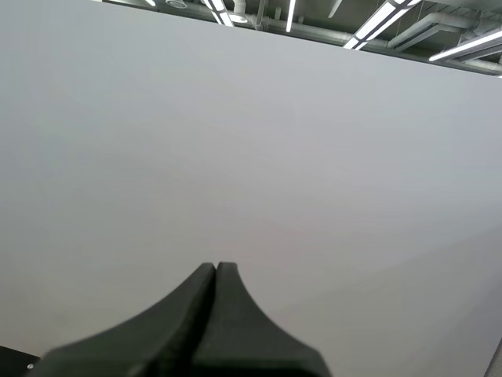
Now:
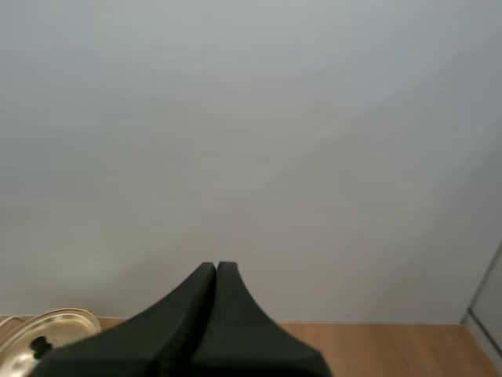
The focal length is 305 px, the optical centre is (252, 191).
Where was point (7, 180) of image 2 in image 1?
[60, 273]
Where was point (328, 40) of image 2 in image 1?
[334, 224]
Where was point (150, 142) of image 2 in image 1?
[182, 269]
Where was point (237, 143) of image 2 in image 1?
[251, 284]
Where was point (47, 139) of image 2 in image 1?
[104, 250]
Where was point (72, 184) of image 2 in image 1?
[109, 288]
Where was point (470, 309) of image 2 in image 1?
out of view
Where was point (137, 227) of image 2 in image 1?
hidden
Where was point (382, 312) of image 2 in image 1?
out of view
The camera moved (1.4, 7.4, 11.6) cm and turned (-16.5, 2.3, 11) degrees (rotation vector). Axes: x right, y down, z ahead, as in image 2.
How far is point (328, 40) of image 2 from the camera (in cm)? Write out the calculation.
Same point in image 1: (334, 224)
Lens distortion: small
Without the rotation = (334, 224) rotated by (16.5, -2.3, -11) degrees = (319, 121)
Disparity in y = 121 - 40 = 81 px
Pixels from centre = 121 - 191 = -70 px
Depth = (focal length × move down - pixels from centre × move ahead) / disparity = (305 × 7.4 - (-70) × 11.6) / 81 = (2257 - (-812)) / 81 = 3069 / 81 = 37.9 cm
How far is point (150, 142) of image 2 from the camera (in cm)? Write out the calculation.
Same point in image 1: (182, 269)
Lens distortion: small
Without the rotation = (182, 269) rotated by (16.5, -2.3, -11) degrees = (179, 193)
Disparity in y = 193 - 142 = 51 px
Pixels from centre = 193 - 191 = 2 px
Depth = (focal length × move down - pixels from centre × move ahead) / disparity = (305 × 7.4 - 2 × 11.6) / 51 = (2257 - 23.2) / 51 = 2233.8 / 51 = 43.8 cm
